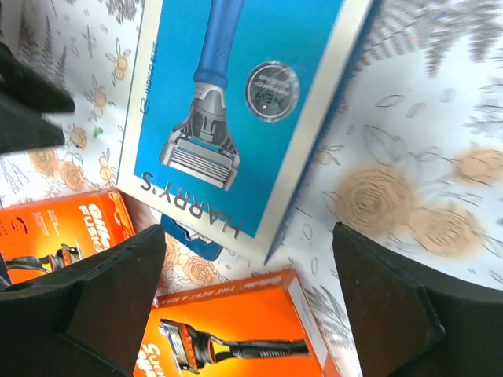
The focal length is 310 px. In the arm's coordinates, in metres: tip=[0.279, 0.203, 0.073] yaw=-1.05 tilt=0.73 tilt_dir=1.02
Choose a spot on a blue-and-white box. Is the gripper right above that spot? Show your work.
Blue-and-white box: at (238, 78)
Spot straight below the gripper: (266, 217)
Gap right in the image ≈ -0.015 m
Gap up in the image ≈ 0.072 m
Image right, in the arm's axes = (cos(yaw), sin(yaw)) = (cos(-1.05), sin(-1.05)) = (0.498, -0.867)
Image up, in the arm's axes = (-sin(yaw), cos(yaw)) = (0.867, 0.498)
Move = gap right × image right + gap up × image up = -0.015 × (0.498, -0.867) + 0.072 × (0.867, 0.498) = (0.055, 0.049) m
Goal = tip + move = (0.279, 0.203) + (0.055, 0.049) = (0.334, 0.252) m
Length of the move = √(0.055² + 0.049²) = 0.074 m
Lined up (within 0.02 m)? 0.074 ≥ 0.02, so no
